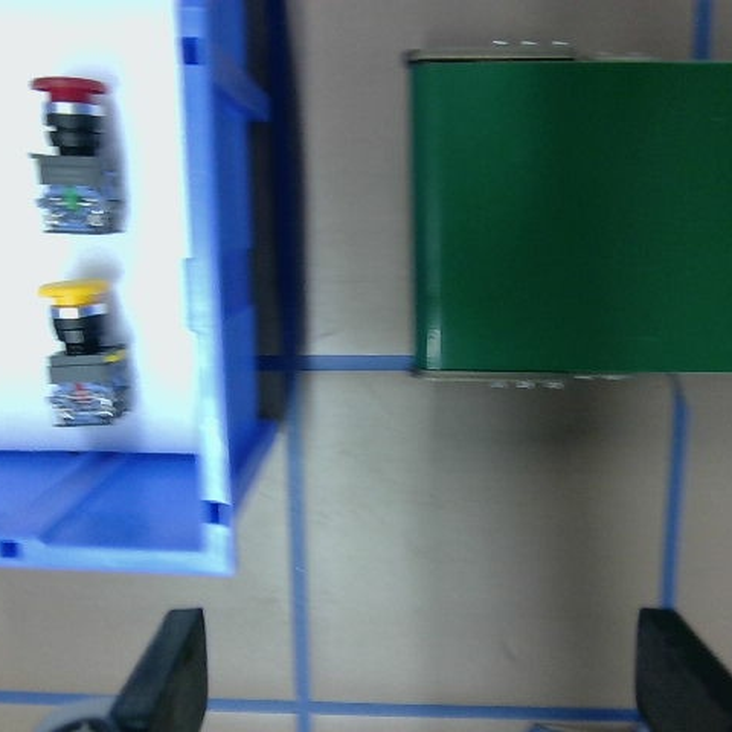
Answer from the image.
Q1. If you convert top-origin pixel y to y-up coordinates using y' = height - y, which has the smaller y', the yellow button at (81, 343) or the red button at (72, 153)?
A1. The yellow button.

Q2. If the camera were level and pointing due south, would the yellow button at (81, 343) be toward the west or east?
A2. East.

